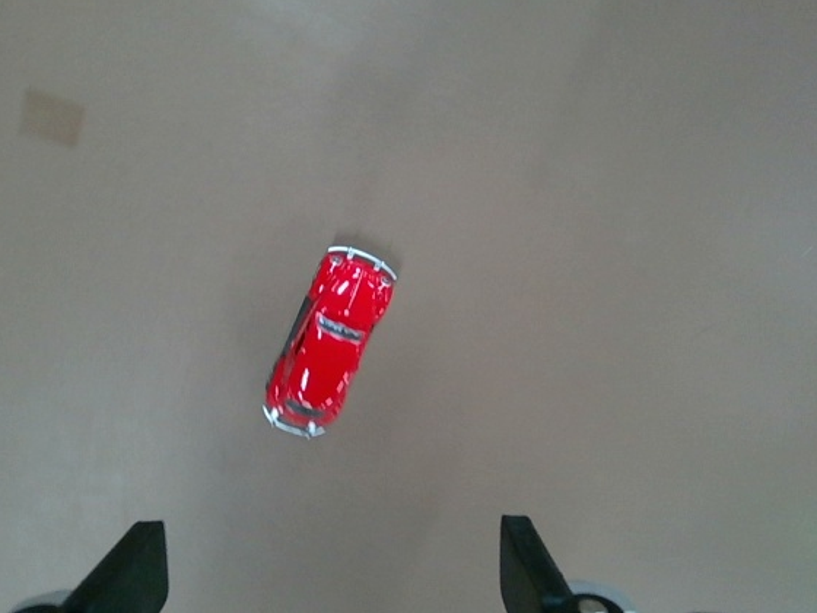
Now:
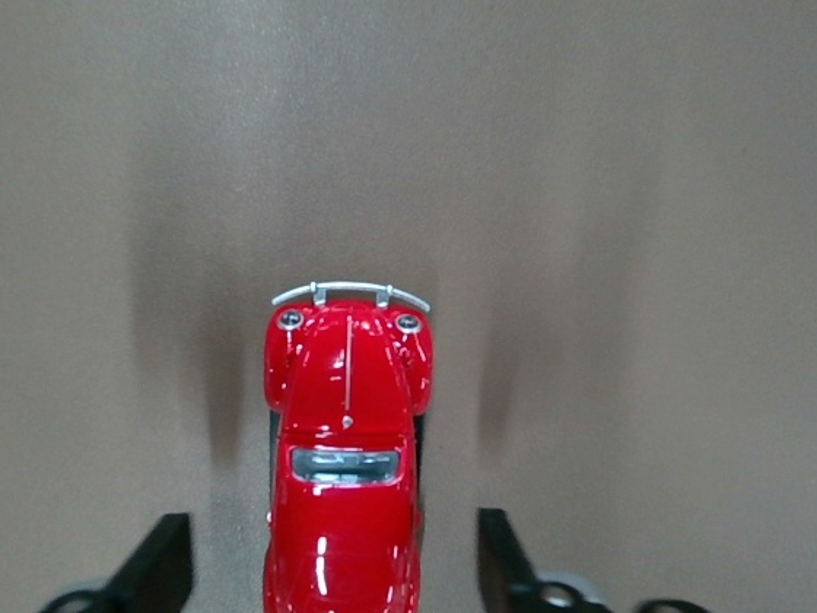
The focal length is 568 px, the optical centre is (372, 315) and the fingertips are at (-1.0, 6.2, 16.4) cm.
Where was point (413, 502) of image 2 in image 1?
[359, 358]
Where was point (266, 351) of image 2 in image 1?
[321, 269]
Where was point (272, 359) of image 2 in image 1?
[323, 274]
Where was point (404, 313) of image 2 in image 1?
[384, 276]
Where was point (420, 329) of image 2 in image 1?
[389, 286]
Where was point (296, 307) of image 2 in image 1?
[339, 255]
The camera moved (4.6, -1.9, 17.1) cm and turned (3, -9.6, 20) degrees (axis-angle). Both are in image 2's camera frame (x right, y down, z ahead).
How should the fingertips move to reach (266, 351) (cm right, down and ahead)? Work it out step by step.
In image 1: (321, 269)
Lens distortion: small
With the camera's turn undone = (321, 269) rotated by (-3, 9.6, -20) degrees = (407, 302)
Disparity in x = 407 − 266 = 141 px
Pixels from centre = 407 − 372 = 35 px
Depth = (focal length × move right − pixels from centre × move ahead) / disparity = (568 × 4.6 − 35 × 17.1) / 141 = (2612.8 − 598.5) / 141 = 2014.3 / 141 = 14.3 cm
Right of the camera = (x − centre x) × depth / focal length = (266 − 372) × 14.3 / 568 = -2.7 cm
Down from the camera = (y − centre y) × depth / focal length = (351 − 315) × 14.3 / 568 = 0.9 cm
Offset = (right, down, depth) − fingertips = (-2.7, 0.9, 14.3) − (-1.0, 6.2, 16.4) = (-1.7, -5.3, -2.1) cm
Between the fingers? no
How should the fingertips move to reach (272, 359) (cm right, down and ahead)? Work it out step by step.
In image 1: (323, 274)
Lens distortion: small
With the camera's turn undone = (323, 274) rotated by (-3, 9.6, -20) degrees = (411, 306)
Disparity in x = 411 − 272 = 139 px
Pixels from centre = 411 − 372 = 39 px
Depth = (focal length × move right − pixels from centre × move ahead) / disparity = (568 × 4.6 − 39 × 17.1) / 139 = (2612.8 − 666.9) / 139 = 1945.9 / 139 = 14.0 cm
Right of the camera = (x − centre x) × depth / focal length = (272 − 372) × 14.0 / 568 = -2.5 cm
Down from the camera = (y − centre y) × depth / focal length = (359 − 315) × 14.0 / 568 = 1.1 cm
Offset = (right, down, depth) − fingertips = (-2.5, 1.1, 14.0) − (-1.0, 6.2, 16.4) = (-1.5, -5.1, -2.4) cm
Between the fingers? no
